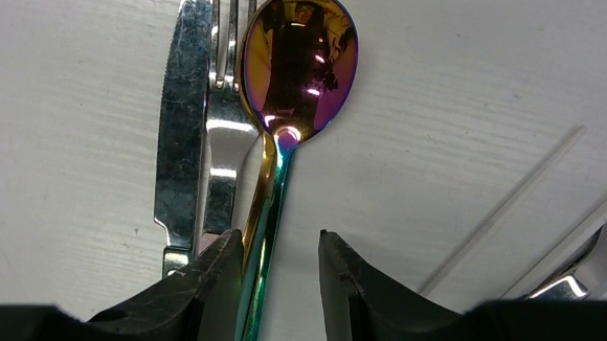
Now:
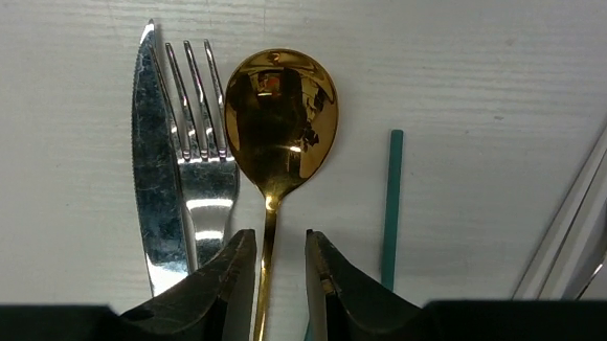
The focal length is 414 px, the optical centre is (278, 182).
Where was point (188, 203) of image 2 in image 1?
[212, 122]
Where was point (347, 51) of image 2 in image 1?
[392, 4]
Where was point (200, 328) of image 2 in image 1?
on the gripper
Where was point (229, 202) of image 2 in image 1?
[252, 130]
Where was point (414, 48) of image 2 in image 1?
[453, 13]
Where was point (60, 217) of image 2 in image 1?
[72, 117]
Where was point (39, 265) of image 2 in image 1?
[38, 164]
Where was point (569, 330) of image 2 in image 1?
on the gripper
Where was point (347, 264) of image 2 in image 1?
on the gripper
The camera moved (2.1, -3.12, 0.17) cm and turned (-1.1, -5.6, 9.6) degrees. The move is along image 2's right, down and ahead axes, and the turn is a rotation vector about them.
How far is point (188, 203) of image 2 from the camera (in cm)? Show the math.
Same point in image 1: (212, 122)
Lens distortion: small
Without the rotation = (212, 122) rotated by (1.1, 5.6, -9.6) degrees = (243, 123)
Shift in y = 123 - 203 = -80 px
Pixels from centre = 123 - 182 = -59 px
Depth = (focal length * move down - pixels from centre * move ahead) / shift = (414 * (-3.12) - (-59) * 0.17) / (-80) = (-1291.68 - (-10.03)) / (-80) = -1281.65 / (-80) = 16.0 cm
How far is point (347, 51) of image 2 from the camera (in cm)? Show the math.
Same point in image 1: (392, 4)
Lens distortion: small
Without the rotation = (392, 4) rotated by (1.1, 5.6, -9.6) degrees = (404, -31)
Shift in y = -31 - 51 = -82 px
Pixels from centre = -31 - 182 = -213 px
Depth = (focal length * move down - pixels from centre * move ahead) / shift = (414 * (-3.12) - (-213) * 0.17) / (-82) = (-1291.68 - (-36.21)) / (-82) = -1255.47 / (-82) = 15.3 cm
